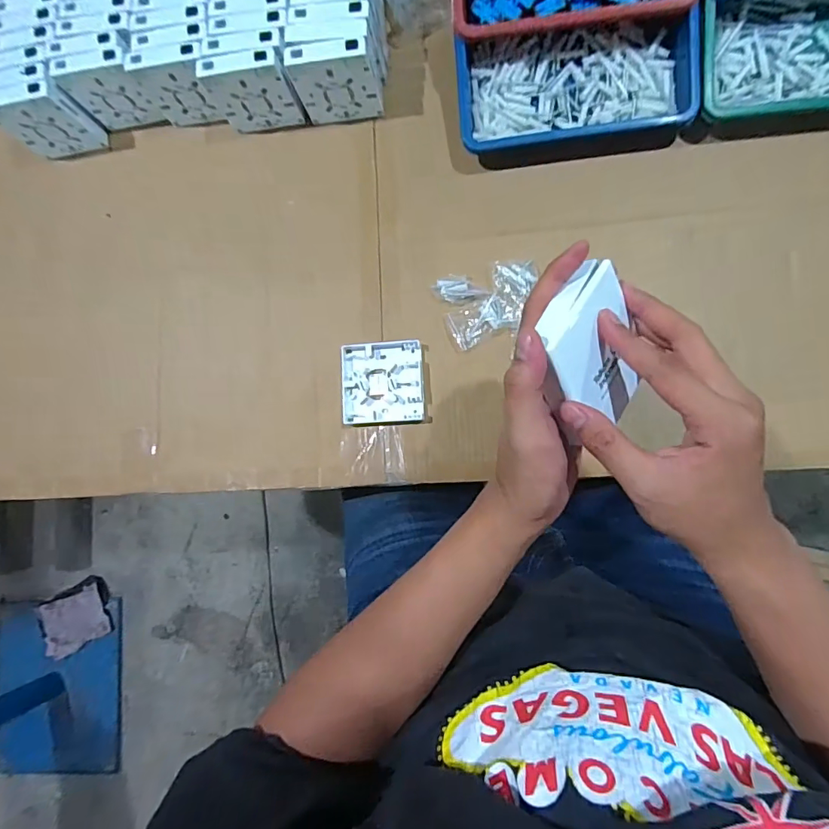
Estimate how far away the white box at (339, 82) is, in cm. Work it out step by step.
Edge pixels: (290, 81), (383, 81)
True size ≈ 10.2 cm
Apparent size = 383 − 290 = 93 px
Focal length ≈ 470 px
Depth = focal length × true size ÷ apparent size = 470 × 10.2 ÷ 93 = 51.5 cm
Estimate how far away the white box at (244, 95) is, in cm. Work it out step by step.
Edge pixels: (196, 63), (305, 123)
True size ≈ 13.9 cm
Apparent size = √((305 − 196)² + (123 − 63)²) = 124 px
Depth = focal length × true size ÷ apparent size = 470 × 13.9 ÷ 124 = 52.7 cm
